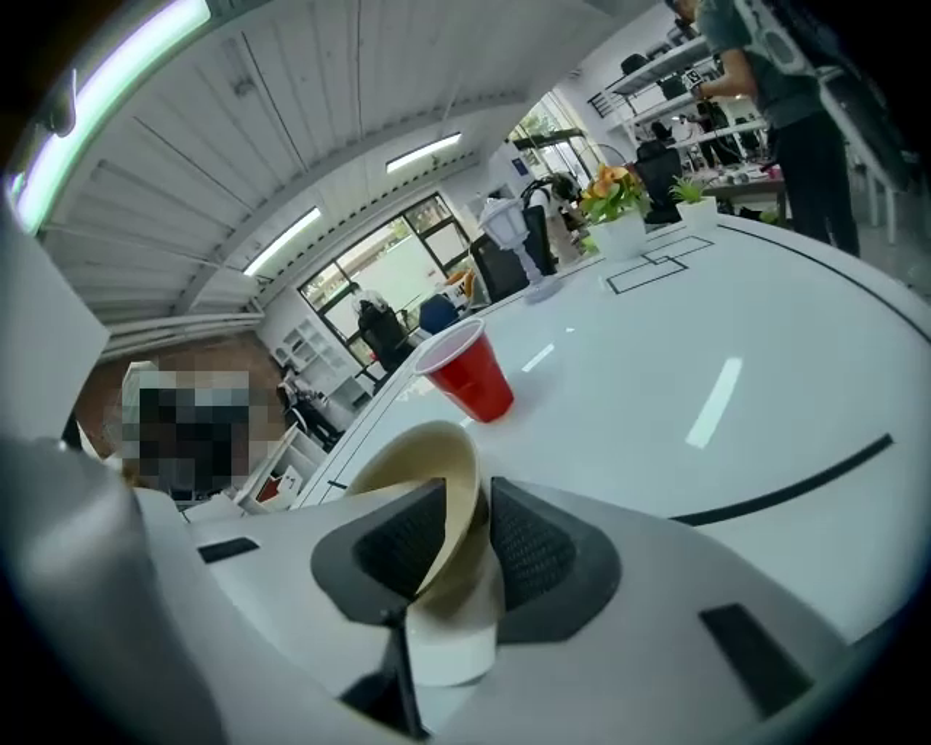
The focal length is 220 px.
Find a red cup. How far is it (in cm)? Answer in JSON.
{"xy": [460, 363], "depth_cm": 15.8}
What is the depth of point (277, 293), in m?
3.047
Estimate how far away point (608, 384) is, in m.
0.149
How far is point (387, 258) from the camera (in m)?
3.640
